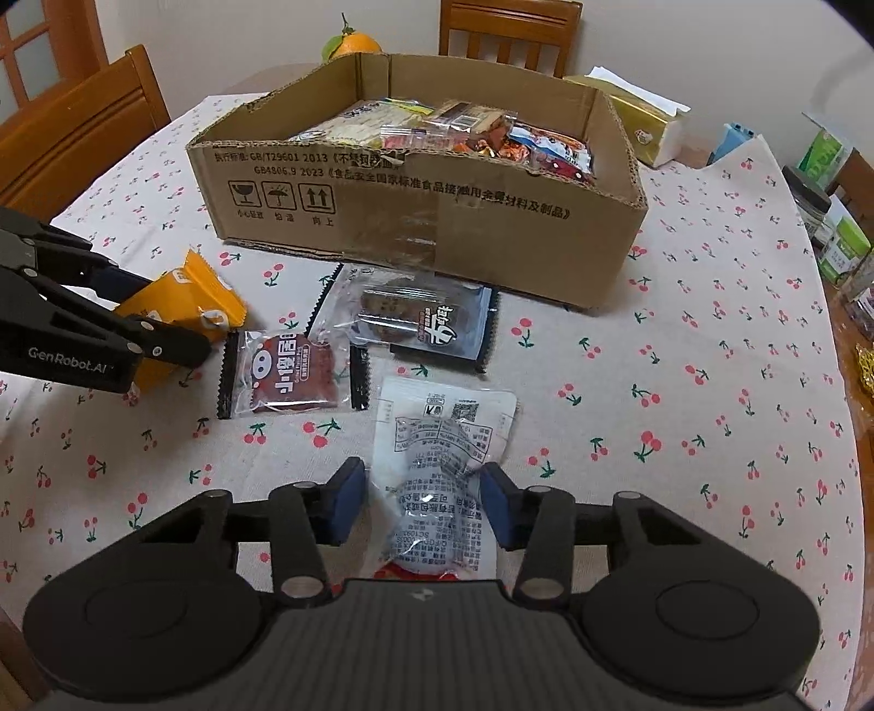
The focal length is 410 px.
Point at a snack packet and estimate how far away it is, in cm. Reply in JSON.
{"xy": [408, 312], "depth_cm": 19.1}
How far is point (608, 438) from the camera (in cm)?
17.7
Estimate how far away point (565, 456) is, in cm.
17.2
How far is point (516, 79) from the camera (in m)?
0.304
